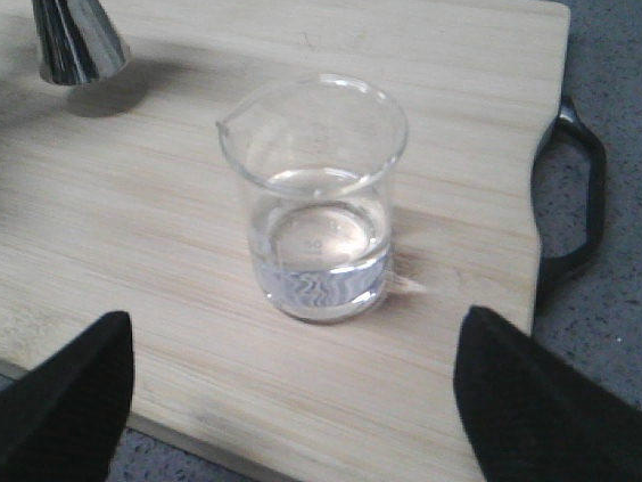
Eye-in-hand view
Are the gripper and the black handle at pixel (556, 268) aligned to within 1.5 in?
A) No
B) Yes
A) No
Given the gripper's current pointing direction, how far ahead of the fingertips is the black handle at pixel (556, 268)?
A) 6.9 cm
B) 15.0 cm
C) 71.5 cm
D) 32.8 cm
A) 6.9 cm
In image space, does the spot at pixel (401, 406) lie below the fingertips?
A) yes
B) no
A) yes
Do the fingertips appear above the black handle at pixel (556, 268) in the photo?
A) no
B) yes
A) no
